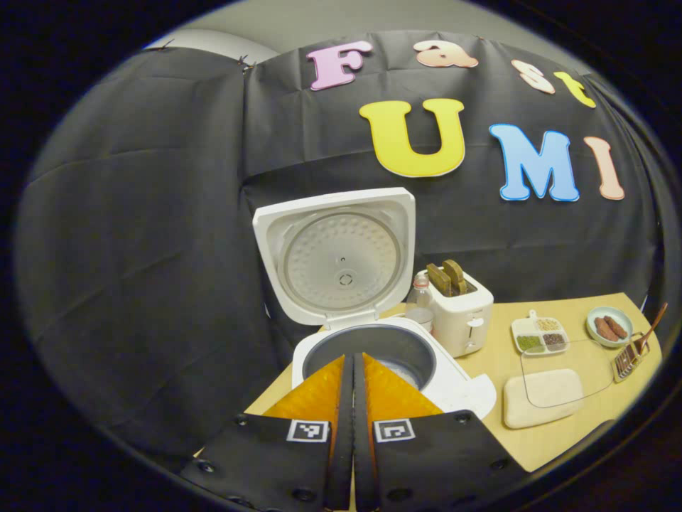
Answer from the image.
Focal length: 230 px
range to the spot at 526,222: 59 centimetres.
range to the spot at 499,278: 68 centimetres.
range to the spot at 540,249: 59 centimetres.
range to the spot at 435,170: 66 centimetres.
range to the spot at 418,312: 48 centimetres.
